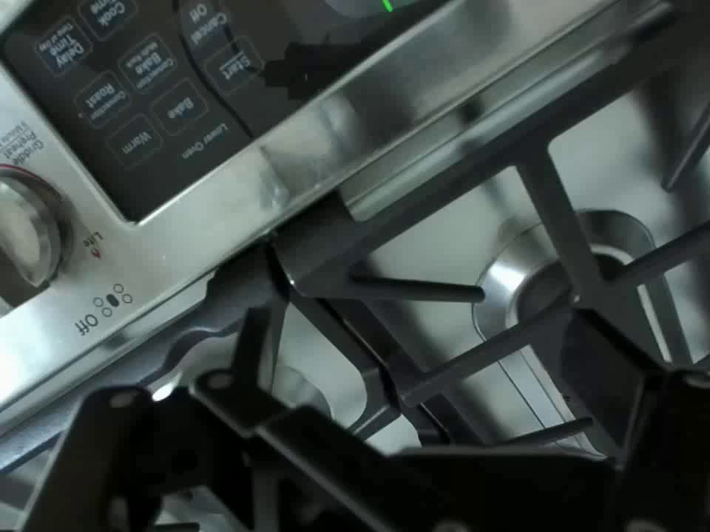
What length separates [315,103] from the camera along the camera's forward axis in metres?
0.196

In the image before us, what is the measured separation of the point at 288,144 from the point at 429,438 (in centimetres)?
20.1

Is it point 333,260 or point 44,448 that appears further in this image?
point 44,448

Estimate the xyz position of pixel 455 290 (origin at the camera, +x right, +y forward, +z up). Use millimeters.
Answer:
(43, 241, -11)

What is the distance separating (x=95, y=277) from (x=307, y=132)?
0.107m

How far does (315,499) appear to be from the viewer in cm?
8.2

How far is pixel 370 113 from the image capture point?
19.9cm

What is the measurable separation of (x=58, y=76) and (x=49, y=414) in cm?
15.4

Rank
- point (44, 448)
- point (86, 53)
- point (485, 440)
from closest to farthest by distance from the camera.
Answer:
1. point (86, 53)
2. point (44, 448)
3. point (485, 440)

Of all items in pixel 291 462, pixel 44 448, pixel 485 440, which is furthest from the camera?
pixel 485 440

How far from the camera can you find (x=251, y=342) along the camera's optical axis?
0.132 meters

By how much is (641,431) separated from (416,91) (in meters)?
0.139

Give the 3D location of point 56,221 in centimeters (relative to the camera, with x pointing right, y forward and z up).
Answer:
(-11.7, 20.4, 1.8)

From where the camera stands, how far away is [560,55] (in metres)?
0.204

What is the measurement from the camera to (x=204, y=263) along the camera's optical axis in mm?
218

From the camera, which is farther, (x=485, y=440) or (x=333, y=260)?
(x=485, y=440)

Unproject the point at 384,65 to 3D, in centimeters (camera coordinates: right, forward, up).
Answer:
(1.0, 19.3, 7.1)

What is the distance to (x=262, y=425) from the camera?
0.092m

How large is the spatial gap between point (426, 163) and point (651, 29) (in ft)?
0.288

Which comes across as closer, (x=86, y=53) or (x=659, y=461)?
(x=659, y=461)

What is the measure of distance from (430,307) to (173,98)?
146 millimetres

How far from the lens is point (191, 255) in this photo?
0.217 meters

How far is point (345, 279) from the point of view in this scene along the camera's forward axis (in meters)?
0.221
